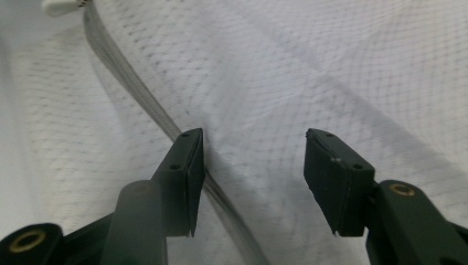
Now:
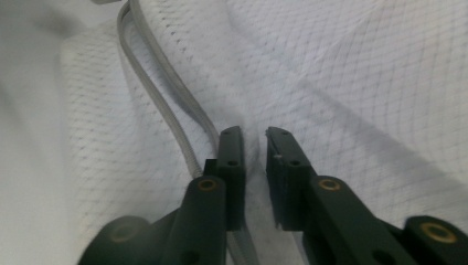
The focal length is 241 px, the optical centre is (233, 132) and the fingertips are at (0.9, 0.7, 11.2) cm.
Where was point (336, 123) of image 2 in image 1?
[355, 115]
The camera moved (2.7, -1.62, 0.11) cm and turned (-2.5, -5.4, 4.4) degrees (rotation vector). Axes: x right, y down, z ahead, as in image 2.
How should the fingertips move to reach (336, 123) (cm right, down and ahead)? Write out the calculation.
Same point in image 1: (355, 115)
Lens distortion: small
With the camera's turn undone = (355, 115) rotated by (2.5, 5.4, -4.4) degrees = (384, 92)
Disparity in x = 384 - 336 = 48 px
Pixels from centre = 384 - 233 = 151 px
Depth = (focal length × move right - pixels from centre × move ahead) / disparity = (241 × 2.7 - 151 × 0.11) / 48 = (650.7 - 16.61) / 48 = 634.09 / 48 = 13.2 cm
Right of the camera = (x - centre x) × depth / focal length = (336 - 233) × 13.2 / 241 = 5.6 cm
Down from the camera = (y - centre y) × depth / focal length = (123 - 132) × 13.2 / 241 = -0.5 cm
From the fingertips = (right, down, depth) - fingertips = (5.6, -0.5, 13.2) - (0.9, 0.7, 11.2) = (4.7, -1.2, 2.0) cm
If I closed now, would that point be between the fingertips? no
